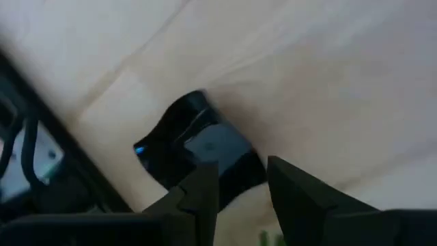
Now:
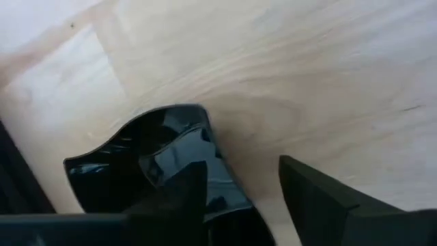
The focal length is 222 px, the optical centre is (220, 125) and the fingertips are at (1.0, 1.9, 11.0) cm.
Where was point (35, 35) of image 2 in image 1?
[91, 85]
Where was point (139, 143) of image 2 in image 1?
[173, 125]
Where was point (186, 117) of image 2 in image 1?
[199, 101]
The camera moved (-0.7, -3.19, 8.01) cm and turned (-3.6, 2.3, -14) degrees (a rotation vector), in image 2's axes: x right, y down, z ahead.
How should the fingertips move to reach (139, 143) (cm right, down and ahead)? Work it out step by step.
Same point in image 1: (173, 125)
Lens distortion: small
Without the rotation = (173, 125) rotated by (3.6, -2.3, 14) degrees = (167, 98)
Parallax in y = 98 − 143 = -45 px
Pixels from centre = 98 − 125 = -27 px
Depth = (focal length × move down − pixels from centre × move ahead) ÷ parallax = (222 × (-3.19) − (-27) × 8.01) ÷ (-45) = (-708.18 − (-216.27)) ÷ (-45) = -491.91 ÷ (-45) = 10.9 cm
Right of the camera = (x − centre x) × depth ÷ focal length = (139 − 220) × 10.9 ÷ 222 = -4.0 cm
Down from the camera = (y − centre y) × depth ÷ focal length = (143 − 125) × 10.9 ÷ 222 = 0.9 cm
From the fingertips = (right, down, depth) − fingertips = (-4.0, 0.9, 10.9) − (1.0, 1.9, 11.0) = (-5.0, -1.0, -0.1) cm
Between the fingers? maybe
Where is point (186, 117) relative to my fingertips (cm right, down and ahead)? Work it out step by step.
Same point in image 1: (199, 101)
Lens distortion: small
Without the rotation = (199, 101) rotated by (3.6, -2.3, 14) degrees = (198, 81)
Parallax in y = 81 − 117 = -36 px
Pixels from centre = 81 − 125 = -44 px
Depth = (focal length × move down − pixels from centre × move ahead) ÷ parallax = (222 × (-3.19) − (-44) × 8.01) ÷ (-36) = (-708.18 − (-352.44)) ÷ (-36) = -355.74 ÷ (-36) = 9.9 cm
Right of the camera = (x − centre x) × depth ÷ focal length = (186 − 220) × 9.9 ÷ 222 = -1.5 cm
Down from the camera = (y − centre y) × depth ÷ focal length = (117 − 125) × 9.9 ÷ 222 = -0.4 cm
From the fingertips = (right, down, depth) − fingertips = (-1.5, -0.4, 9.9) − (1.0, 1.9, 11.0) = (-2.5, -2.3, -1.1) cm
Between the fingers? no
